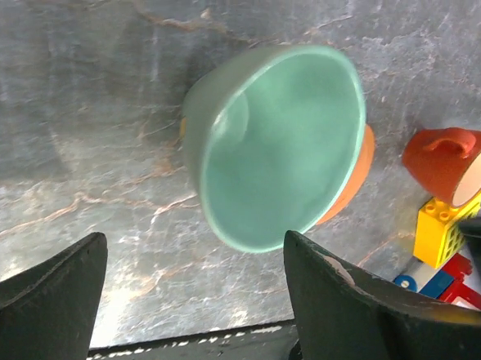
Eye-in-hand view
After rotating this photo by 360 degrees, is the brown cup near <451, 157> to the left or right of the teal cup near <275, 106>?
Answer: right
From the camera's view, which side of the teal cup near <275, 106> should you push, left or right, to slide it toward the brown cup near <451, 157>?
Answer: left
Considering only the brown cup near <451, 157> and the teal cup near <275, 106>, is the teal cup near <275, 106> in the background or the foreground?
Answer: the foreground
